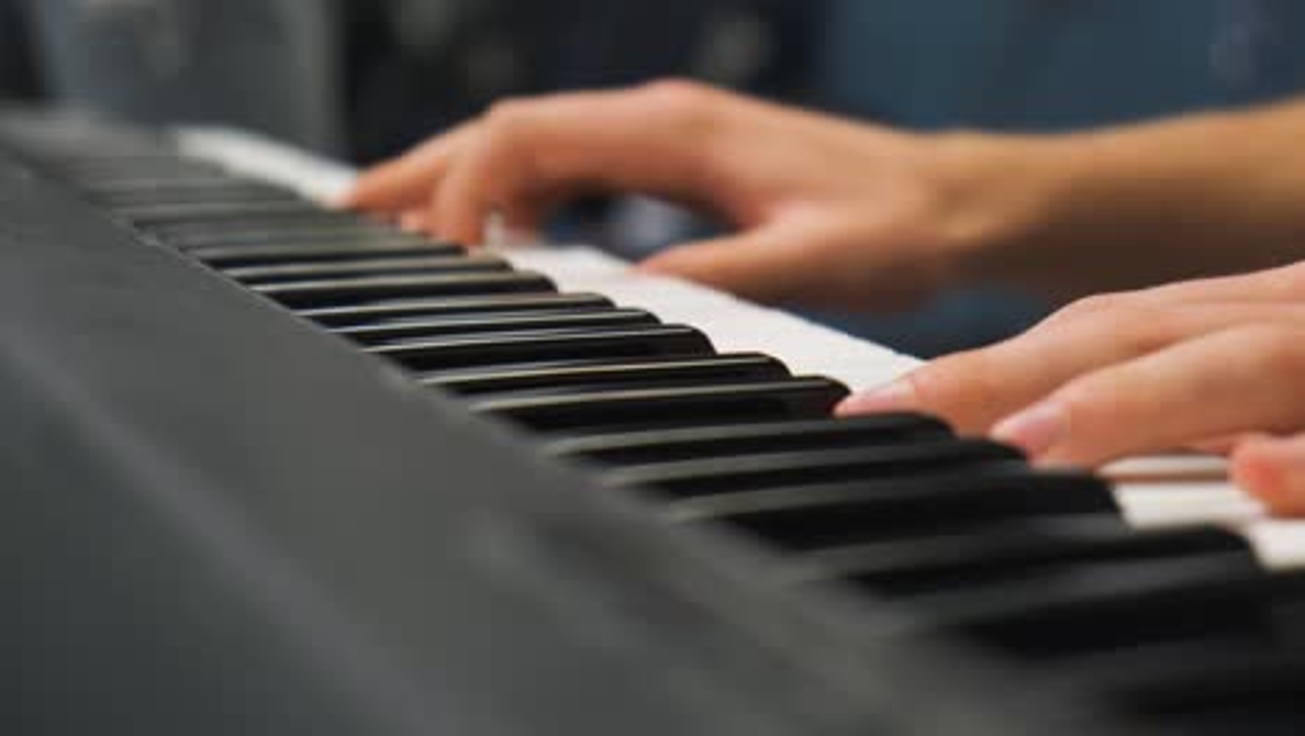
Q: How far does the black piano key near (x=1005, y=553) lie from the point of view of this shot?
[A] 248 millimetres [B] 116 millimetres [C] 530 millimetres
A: [C]
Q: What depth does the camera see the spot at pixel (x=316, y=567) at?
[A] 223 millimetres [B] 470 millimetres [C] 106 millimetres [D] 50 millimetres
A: [B]
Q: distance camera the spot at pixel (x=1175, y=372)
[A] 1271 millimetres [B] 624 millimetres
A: [B]
